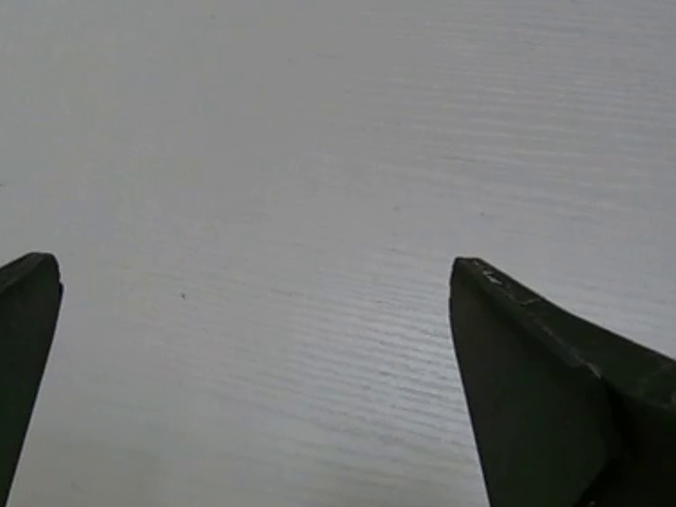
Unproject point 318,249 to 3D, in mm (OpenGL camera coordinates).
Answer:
(-7, 1, -235)

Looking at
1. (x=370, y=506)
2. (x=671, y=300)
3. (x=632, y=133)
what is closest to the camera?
(x=370, y=506)

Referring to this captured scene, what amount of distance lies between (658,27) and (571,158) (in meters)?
0.069

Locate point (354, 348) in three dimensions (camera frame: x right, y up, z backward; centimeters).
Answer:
(0.5, -2.9, -22.2)

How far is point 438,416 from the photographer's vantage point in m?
0.213

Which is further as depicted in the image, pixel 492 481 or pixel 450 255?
pixel 450 255

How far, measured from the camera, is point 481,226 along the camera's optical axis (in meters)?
0.237

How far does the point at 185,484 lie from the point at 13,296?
0.338ft

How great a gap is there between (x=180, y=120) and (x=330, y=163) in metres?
0.060

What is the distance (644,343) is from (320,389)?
9.7cm

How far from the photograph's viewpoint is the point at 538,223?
9.30 inches

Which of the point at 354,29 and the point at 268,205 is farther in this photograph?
the point at 354,29

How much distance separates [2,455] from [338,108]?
17.3cm

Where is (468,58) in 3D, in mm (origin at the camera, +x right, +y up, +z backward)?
(49, 73, -264)

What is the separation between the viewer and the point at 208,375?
21.9cm

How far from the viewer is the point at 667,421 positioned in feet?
0.232

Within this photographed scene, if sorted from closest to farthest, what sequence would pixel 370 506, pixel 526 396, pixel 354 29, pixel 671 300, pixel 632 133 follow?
1. pixel 526 396
2. pixel 370 506
3. pixel 671 300
4. pixel 632 133
5. pixel 354 29

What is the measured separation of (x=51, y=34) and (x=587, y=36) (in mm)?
214

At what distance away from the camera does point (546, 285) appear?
0.228m

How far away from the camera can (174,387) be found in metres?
0.218

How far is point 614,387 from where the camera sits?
0.084 metres

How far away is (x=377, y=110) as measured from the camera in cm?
25.6

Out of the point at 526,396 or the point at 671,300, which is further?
the point at 671,300
